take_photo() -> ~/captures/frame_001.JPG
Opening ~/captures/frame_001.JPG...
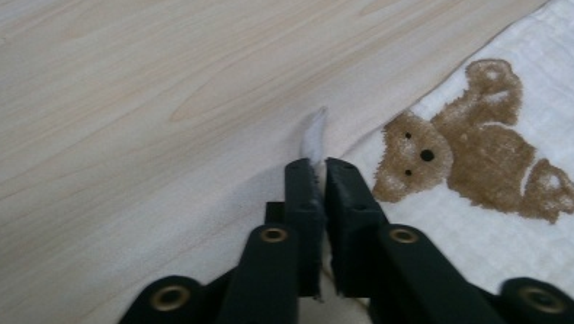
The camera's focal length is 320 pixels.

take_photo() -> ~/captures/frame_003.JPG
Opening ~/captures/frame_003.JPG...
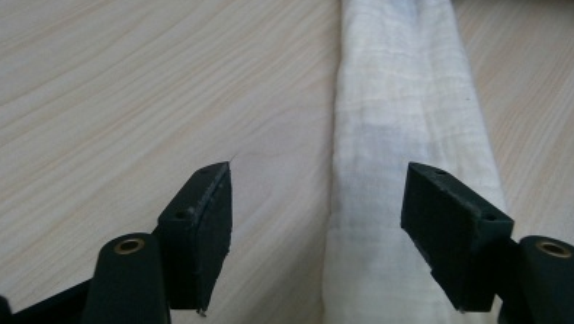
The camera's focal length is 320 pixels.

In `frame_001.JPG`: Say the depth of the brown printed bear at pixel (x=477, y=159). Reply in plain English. The z-distance from the camera to the brown printed bear at pixel (x=477, y=159) is 12.2 centimetres.
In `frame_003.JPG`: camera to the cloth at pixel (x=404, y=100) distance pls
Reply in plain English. From the look of it, the cloth at pixel (x=404, y=100) is 17.9 centimetres from the camera.
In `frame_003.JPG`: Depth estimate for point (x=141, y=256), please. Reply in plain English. The camera is separated from point (x=141, y=256) by 6.2 centimetres.
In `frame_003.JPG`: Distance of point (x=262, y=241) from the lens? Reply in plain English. The distance between the lens and point (x=262, y=241) is 13.9 centimetres.
